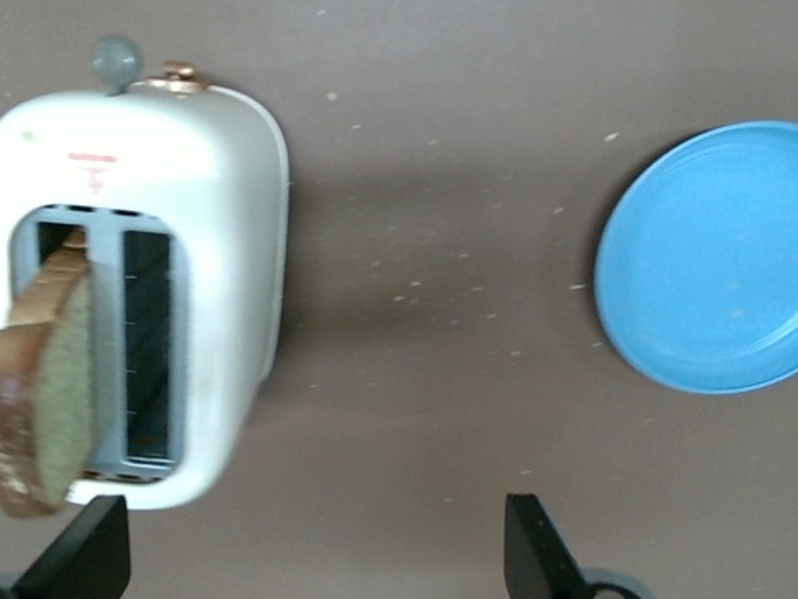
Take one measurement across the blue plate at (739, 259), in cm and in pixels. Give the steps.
Real size ~ 19.8 cm
Opposite edges: (737, 125), (737, 390)
Size in pixels = 390 - 125 = 265 px
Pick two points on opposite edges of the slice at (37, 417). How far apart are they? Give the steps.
Real size ~ 10.4 cm
Opposite edges: (37, 275), (37, 514)
Size in pixels = 514 - 275 = 239 px
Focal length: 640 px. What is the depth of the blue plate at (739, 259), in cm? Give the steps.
Distance from the camera = focal length * real size / size in pixels = 640 * 19.8 / 265 = 47.8 cm
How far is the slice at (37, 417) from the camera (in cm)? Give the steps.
Distance from the camera = focal length * real size / size in pixels = 640 * 10.4 / 239 = 27.8 cm
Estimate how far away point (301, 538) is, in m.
0.547
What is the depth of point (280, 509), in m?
0.539
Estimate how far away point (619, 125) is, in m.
0.444
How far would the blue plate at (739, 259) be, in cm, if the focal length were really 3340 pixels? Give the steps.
Distance from the camera = focal length * real size / size in pixels = 3340 * 19.8 / 265 = 249.6 cm
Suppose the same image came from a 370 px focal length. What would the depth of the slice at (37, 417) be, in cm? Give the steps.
Distance from the camera = focal length * real size / size in pixels = 370 * 10.4 / 239 = 16.1 cm
